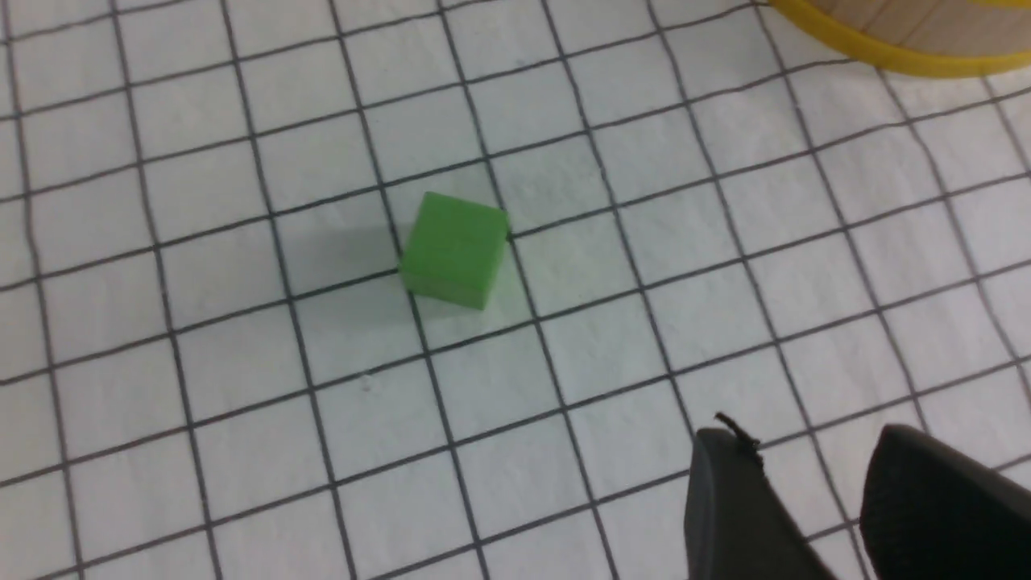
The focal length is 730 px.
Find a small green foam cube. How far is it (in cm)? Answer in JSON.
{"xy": [453, 250], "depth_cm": 28.1}
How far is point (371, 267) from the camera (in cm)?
31.4
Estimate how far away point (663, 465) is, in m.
0.301
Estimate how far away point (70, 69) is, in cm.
33.0
